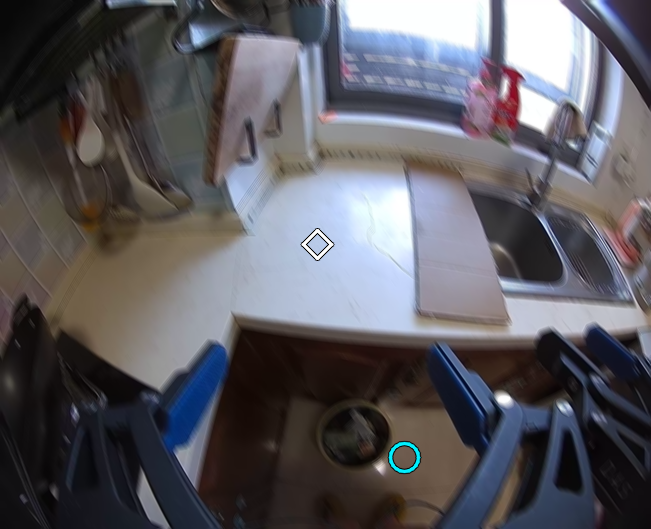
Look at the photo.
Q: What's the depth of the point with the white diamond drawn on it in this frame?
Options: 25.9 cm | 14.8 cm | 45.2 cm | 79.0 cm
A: 45.2 cm
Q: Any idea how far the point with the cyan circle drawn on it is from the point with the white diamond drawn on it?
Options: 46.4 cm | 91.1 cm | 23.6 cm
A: 91.1 cm
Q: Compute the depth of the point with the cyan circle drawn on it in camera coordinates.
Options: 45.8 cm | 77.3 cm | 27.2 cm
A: 77.3 cm
